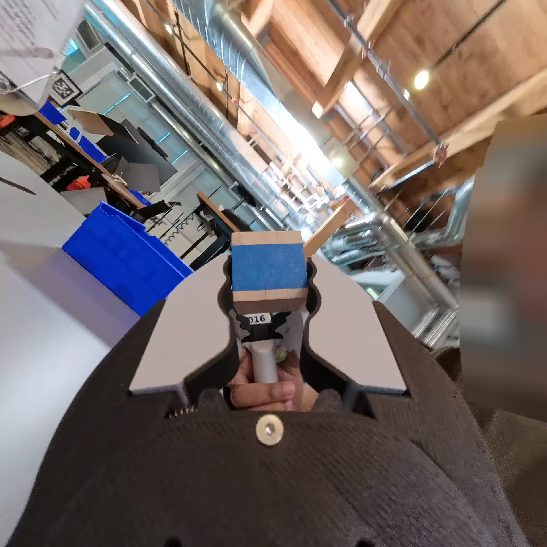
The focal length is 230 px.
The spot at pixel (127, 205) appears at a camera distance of 3.14 m.
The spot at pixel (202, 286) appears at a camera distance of 0.10 m.
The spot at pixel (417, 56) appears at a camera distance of 2.08 m.
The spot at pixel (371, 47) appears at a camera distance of 1.79 m.
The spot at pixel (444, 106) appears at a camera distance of 2.22 m.
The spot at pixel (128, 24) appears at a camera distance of 4.23 m.
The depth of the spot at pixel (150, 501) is 0.04 m.
